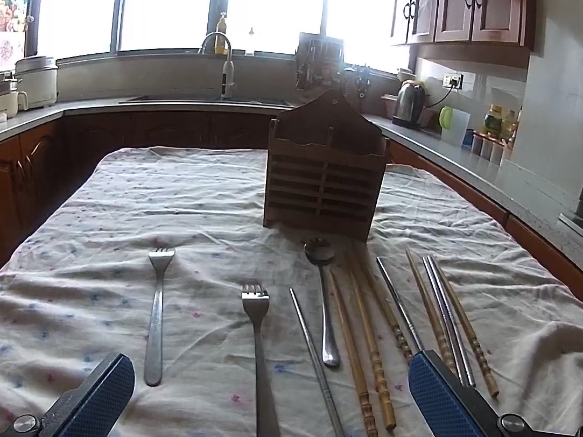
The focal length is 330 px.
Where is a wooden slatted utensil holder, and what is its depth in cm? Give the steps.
Location: (325, 153)
Edge pixels: (268, 153), (384, 171)
Apparent size = sqrt((384 - 268)^2 + (171 - 153)^2) = 117 px
Real size ≈ 14.3 cm
Distance = focal length * real size / apparent size = 330 * 14.3 / 117 = 40.3 cm
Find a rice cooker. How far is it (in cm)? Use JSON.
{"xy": [38, 71], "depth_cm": 122.4}
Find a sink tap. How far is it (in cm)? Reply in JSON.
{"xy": [226, 66], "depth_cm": 154.7}
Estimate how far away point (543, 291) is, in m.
0.35
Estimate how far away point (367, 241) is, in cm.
43.0
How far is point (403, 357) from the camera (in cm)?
25.4
